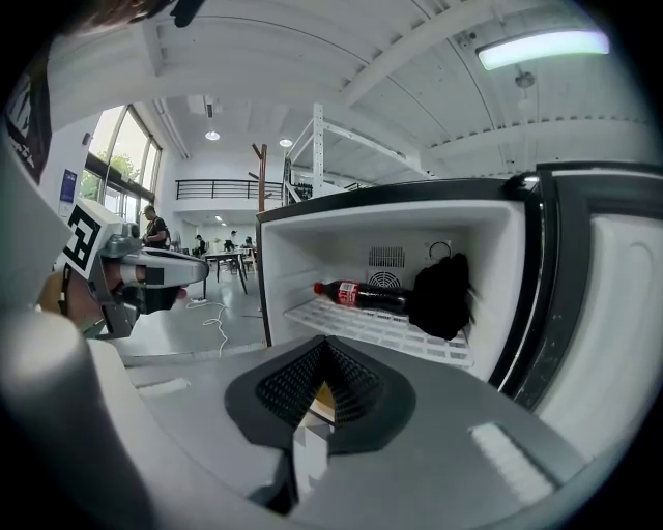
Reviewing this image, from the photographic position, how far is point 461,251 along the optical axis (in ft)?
0.856

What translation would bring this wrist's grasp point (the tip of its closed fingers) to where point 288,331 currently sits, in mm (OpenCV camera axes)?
(-92, 119, 242)

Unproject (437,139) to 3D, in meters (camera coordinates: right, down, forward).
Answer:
(1.759, -1.978, 1.861)

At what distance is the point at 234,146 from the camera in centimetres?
418.4

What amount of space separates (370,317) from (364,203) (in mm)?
234

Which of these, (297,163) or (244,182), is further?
(244,182)

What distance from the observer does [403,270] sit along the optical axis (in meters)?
0.344

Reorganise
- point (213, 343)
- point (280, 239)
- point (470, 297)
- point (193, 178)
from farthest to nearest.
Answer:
point (193, 178)
point (213, 343)
point (280, 239)
point (470, 297)

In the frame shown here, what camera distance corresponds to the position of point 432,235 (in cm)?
30.2

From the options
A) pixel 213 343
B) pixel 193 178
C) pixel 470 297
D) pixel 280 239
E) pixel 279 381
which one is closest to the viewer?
pixel 279 381

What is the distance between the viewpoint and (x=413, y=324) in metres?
0.260

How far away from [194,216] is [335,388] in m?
7.267

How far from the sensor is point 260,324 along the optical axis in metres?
1.591

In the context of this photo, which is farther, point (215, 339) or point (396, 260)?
point (215, 339)

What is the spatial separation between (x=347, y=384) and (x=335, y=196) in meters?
0.194

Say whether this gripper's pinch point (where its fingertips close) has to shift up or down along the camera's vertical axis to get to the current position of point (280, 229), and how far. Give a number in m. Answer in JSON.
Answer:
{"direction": "up", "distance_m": 0.114}

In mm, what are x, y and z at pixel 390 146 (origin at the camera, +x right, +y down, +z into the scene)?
(838, -1586, 1815)

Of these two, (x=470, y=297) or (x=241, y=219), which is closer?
(x=470, y=297)

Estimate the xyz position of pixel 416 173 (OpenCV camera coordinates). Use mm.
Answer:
(834, -833, 1271)

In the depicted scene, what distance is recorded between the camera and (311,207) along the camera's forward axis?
21.5 cm

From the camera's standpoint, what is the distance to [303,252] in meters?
0.374

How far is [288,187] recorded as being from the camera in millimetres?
1172

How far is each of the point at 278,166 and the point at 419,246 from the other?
658.1cm

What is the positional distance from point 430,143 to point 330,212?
3.160 m

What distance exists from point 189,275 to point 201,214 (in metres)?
6.991

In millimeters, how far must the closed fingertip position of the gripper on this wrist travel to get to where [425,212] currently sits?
159

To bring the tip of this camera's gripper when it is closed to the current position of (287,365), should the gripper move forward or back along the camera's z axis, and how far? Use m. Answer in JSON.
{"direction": "back", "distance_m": 0.038}
